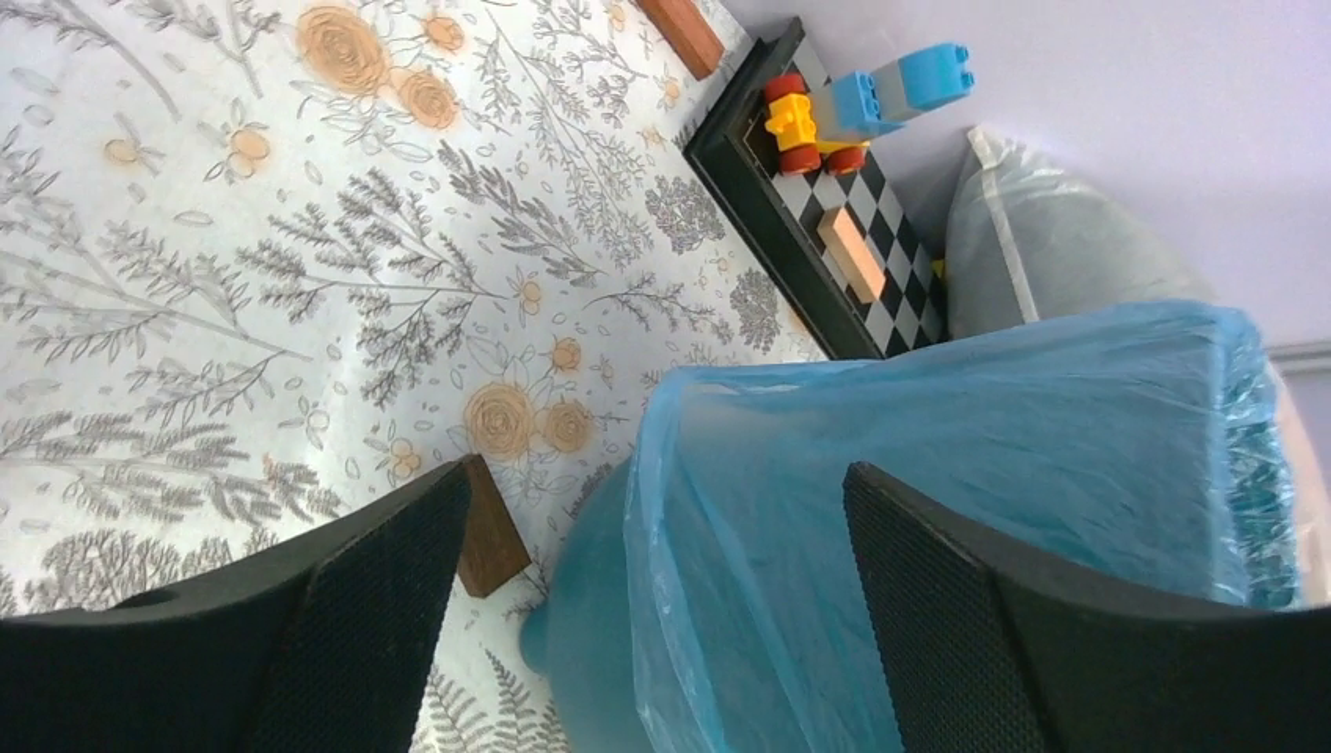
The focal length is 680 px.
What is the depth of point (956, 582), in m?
0.09
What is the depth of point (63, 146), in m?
0.23
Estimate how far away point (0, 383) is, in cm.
21.1
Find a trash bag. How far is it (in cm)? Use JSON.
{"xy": [1060, 424], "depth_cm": 17.1}
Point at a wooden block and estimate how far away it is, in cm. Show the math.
Position in the image: (843, 239)
Opposite edges: (827, 212), (877, 297)
Size in the image = √((877 - 827)² + (297 - 212)²) = 99 px
Real size ≈ 7.8 cm
Depth = focal length · real size / size in the image = 680 · 7.8 / 99 = 53.6 cm
